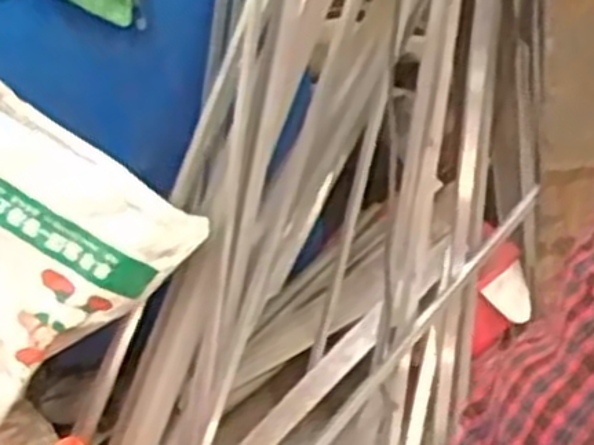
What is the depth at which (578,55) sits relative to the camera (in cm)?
146.8

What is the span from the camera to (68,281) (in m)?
1.40

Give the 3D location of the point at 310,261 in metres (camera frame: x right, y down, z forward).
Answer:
(0.023, 0.065, 1.760)

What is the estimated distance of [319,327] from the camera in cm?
174.0

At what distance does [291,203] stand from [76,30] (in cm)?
42.1

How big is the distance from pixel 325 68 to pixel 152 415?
0.59 metres

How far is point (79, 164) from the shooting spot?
144.0 cm

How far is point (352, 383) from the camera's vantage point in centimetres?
165.7

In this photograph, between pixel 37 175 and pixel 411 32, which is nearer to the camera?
pixel 37 175

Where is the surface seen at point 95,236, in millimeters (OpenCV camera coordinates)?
(-268, 19, 1409)

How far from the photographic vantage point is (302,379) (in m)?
1.69

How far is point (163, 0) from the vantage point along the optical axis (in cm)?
151.3

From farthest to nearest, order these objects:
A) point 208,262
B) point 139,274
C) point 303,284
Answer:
point 303,284, point 208,262, point 139,274

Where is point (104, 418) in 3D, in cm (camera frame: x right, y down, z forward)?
(-29.7, 30.1, 162.0)

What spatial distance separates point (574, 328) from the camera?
1.323 feet

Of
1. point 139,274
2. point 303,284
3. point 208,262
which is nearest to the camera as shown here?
point 139,274

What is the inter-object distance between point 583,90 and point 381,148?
0.36 metres

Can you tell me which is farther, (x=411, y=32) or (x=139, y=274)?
(x=411, y=32)

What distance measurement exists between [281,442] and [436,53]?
0.65 m

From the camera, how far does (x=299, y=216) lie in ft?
5.59

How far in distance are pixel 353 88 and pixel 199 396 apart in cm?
53.0

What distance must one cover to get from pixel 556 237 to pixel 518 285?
0.359 ft

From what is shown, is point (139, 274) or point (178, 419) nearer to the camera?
point (139, 274)
